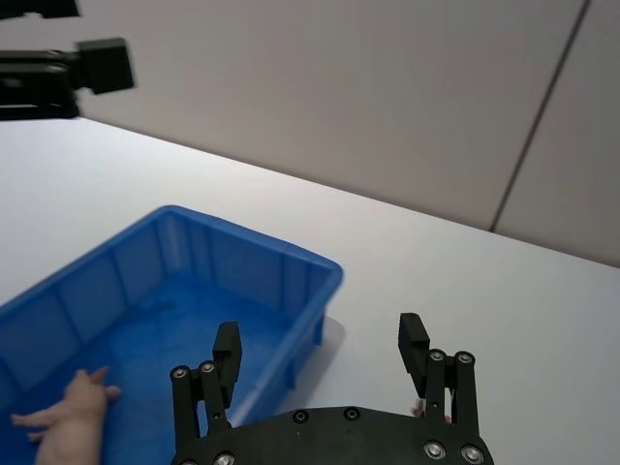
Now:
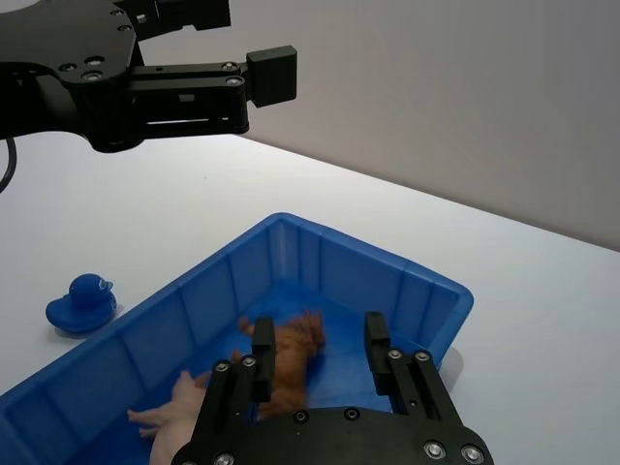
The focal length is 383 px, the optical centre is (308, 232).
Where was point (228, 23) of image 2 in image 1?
[77, 14]
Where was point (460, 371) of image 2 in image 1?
[342, 339]
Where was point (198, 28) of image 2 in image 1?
[45, 16]
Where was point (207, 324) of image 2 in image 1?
[93, 319]
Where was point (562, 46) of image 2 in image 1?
[421, 50]
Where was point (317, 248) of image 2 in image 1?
[205, 238]
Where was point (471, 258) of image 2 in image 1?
[358, 241]
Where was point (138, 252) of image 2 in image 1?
[19, 255]
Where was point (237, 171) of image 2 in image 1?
[134, 168]
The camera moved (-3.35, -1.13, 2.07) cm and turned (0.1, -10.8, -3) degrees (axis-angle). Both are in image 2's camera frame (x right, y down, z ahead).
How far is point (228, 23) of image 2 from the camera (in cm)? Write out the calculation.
Match in image 1: (77, 14)
Lens distortion: small
Without the rotation = (77, 14) rotated by (-0.1, 10.8, 3) degrees = (177, 24)
Disparity in x = 177 - 228 = -51 px
Pixels from centre = 177 - 308 = -131 px
Depth = (focal length × move right - pixels from centre × move ahead) / disparity = (383 × (-3.35) - (-131) × 2.07) / (-51) = (-1283.05 - (-271.17)) / (-51) = -1011.88 / (-51) = 19.8 cm
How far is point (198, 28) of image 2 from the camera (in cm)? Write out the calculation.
Match in image 1: (45, 16)
Lens distortion: small
Without the rotation = (45, 16) rotated by (-0.1, 10.8, 3) degrees = (150, 28)
Disparity in x = 150 - 198 = -48 px
Pixels from centre = 150 - 308 = -158 px
Depth = (focal length × move right - pixels from centre × move ahead) / disparity = (383 × (-3.35) - (-158) × 2.07) / (-48) = (-1283.05 - (-327.06)) / (-48) = -955.99 / (-48) = 19.9 cm
